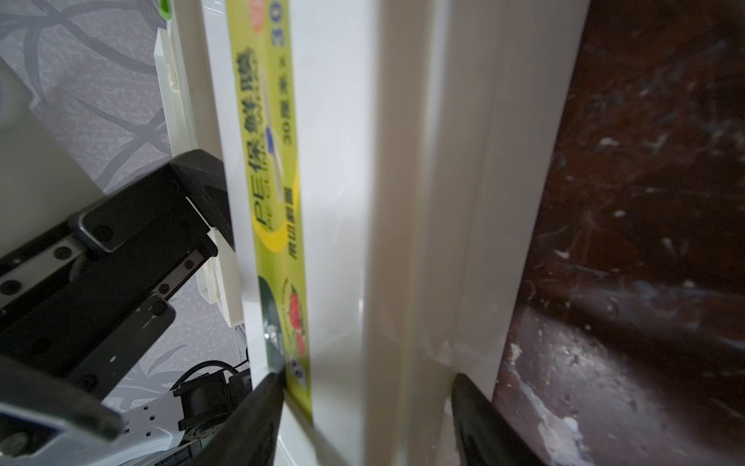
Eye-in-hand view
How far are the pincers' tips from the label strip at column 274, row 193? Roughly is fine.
~7 centimeters

